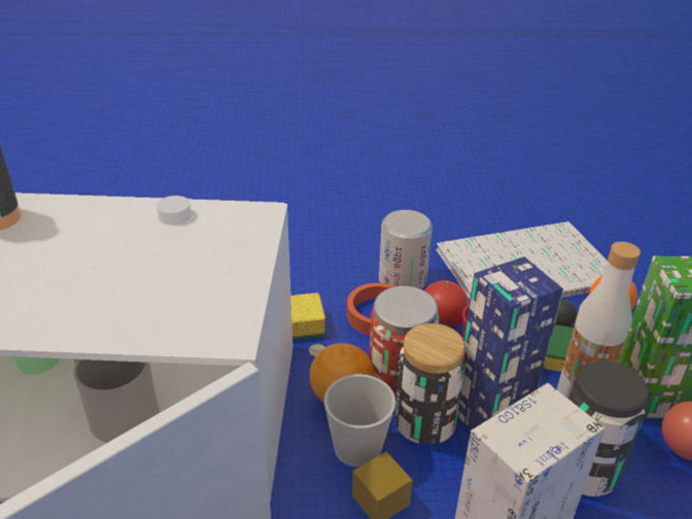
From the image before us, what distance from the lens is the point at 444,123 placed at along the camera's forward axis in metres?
1.552

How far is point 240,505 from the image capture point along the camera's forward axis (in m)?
0.693

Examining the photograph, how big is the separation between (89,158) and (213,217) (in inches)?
27.81

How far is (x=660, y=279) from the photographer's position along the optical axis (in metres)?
0.797

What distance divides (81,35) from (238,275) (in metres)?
1.534

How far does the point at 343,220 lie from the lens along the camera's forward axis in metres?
1.229

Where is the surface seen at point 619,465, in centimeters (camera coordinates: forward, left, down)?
(75.4, -29.4, 22.2)

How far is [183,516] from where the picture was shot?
63.7 cm

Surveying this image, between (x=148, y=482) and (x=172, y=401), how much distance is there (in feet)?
0.986

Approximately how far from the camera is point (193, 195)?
4.231ft

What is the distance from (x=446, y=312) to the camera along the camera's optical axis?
0.965 meters

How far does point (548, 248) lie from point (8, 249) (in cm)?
79.6

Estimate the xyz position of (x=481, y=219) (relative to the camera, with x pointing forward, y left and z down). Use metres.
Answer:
(1.238, -0.239, -0.070)

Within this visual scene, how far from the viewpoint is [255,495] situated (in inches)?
27.74

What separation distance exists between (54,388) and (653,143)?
1.252 m

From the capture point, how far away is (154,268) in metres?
0.729

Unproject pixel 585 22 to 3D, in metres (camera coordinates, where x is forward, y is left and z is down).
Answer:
(2.136, -0.729, -0.723)
